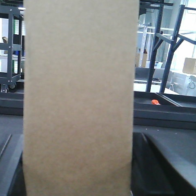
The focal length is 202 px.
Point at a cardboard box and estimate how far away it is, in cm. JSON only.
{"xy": [78, 90], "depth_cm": 9.3}
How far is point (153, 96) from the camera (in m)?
2.07
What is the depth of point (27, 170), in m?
0.09
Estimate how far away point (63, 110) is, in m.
0.09
